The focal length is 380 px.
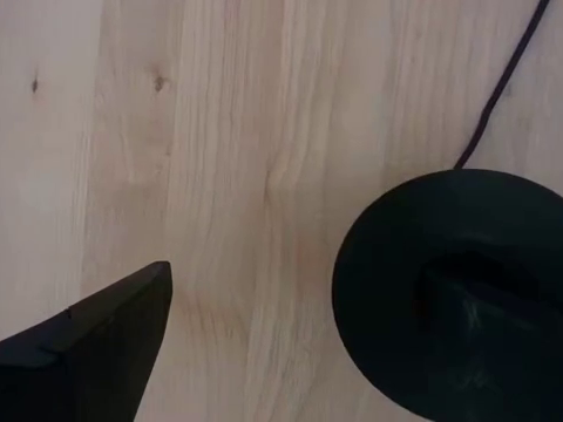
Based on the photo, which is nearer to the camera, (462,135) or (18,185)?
(462,135)

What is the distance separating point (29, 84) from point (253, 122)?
12.2 cm

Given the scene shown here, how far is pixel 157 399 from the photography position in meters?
0.17

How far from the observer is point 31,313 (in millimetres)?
189

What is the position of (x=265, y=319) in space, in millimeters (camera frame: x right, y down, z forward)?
(-7, 45, 156)

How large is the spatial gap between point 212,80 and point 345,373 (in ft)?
0.43

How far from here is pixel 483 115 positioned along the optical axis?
13.2 cm

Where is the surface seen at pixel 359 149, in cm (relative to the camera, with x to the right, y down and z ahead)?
(2.9, -2.3, 14.4)

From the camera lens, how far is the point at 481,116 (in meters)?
0.13

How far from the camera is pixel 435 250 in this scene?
0.330 ft

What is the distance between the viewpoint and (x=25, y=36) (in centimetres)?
18.4

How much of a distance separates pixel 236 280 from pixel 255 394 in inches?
1.91

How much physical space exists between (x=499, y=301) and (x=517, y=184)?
0.03 metres

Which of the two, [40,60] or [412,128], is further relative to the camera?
[40,60]

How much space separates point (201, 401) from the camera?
0.16m

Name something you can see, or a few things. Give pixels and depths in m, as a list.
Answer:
- small round black puck (382, 270): 0.107 m

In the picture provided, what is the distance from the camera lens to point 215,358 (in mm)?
162

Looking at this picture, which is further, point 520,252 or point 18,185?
point 18,185
